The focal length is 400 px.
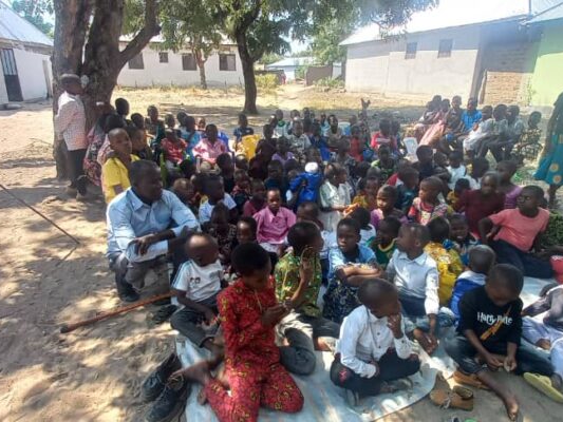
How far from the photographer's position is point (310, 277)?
262 cm

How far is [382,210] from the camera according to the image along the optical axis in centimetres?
372

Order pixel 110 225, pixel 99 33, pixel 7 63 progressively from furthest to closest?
pixel 7 63 → pixel 99 33 → pixel 110 225

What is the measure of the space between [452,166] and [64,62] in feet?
17.6

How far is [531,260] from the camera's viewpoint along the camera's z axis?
3598 mm

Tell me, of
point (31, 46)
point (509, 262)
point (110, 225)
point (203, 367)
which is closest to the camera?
point (203, 367)

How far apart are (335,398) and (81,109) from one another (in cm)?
463

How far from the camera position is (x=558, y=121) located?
203 inches

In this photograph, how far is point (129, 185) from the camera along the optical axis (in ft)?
11.9

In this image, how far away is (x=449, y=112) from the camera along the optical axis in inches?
313

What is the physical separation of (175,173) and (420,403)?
146 inches

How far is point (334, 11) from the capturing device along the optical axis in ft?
40.3

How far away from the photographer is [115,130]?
361 cm

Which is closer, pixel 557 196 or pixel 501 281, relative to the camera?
pixel 501 281

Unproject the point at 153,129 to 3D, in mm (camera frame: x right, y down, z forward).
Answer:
(-2344, -1500, 7276)

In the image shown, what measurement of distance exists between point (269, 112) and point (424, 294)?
13888 millimetres

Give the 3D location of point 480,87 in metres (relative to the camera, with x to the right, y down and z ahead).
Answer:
(7.87, -4.92, 15.97)

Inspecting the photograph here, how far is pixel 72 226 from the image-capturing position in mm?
4548

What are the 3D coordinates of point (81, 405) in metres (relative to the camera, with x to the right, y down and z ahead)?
(-1.12, 1.10, 2.22)

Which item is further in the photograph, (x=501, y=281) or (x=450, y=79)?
(x=450, y=79)

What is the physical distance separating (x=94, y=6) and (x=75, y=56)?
0.72m

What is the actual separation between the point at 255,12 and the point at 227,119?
357 cm

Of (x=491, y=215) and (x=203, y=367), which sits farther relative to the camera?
(x=491, y=215)
